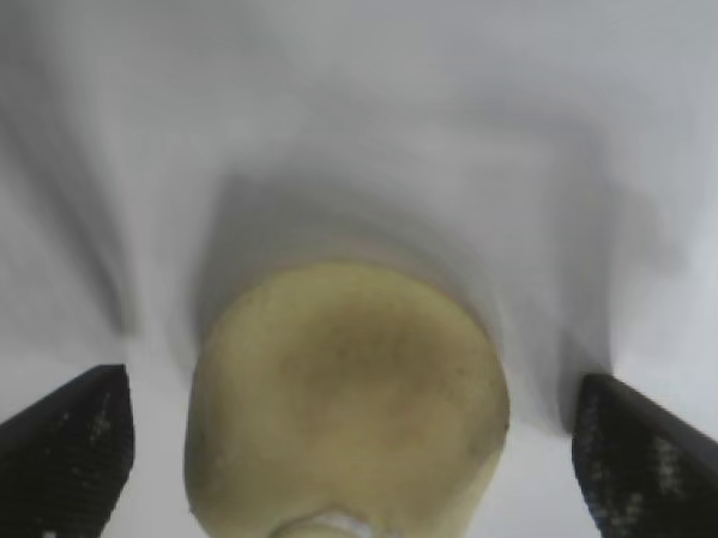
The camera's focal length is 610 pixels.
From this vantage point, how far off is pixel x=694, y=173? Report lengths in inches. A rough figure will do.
approximately 4 inches
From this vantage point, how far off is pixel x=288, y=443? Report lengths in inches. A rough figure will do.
approximately 4 inches
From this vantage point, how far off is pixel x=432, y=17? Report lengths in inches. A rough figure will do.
approximately 4 inches
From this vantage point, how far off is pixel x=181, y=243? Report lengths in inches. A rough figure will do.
approximately 5 inches
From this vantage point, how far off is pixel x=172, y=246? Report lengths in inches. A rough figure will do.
approximately 5 inches
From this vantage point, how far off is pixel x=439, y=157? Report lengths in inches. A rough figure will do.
approximately 4 inches
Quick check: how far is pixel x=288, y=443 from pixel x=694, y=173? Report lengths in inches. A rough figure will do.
approximately 3 inches
